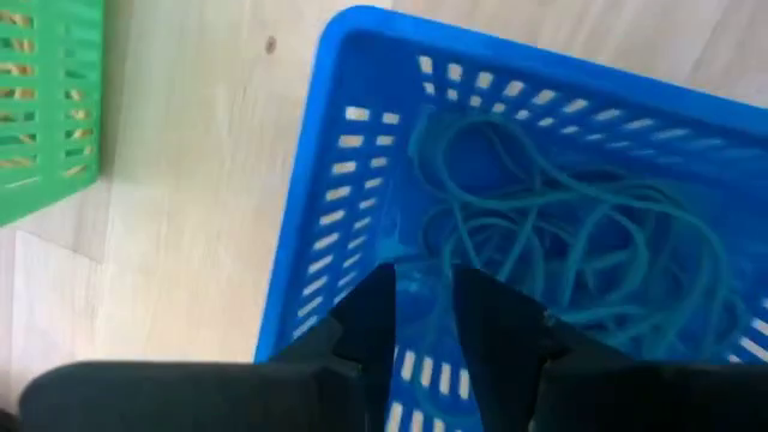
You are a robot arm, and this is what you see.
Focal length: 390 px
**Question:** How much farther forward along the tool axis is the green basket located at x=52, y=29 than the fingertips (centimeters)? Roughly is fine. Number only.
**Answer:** 4

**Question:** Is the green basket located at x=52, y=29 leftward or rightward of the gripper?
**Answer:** left

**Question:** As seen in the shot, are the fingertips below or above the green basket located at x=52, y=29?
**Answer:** below

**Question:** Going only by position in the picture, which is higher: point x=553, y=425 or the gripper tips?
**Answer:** the gripper tips

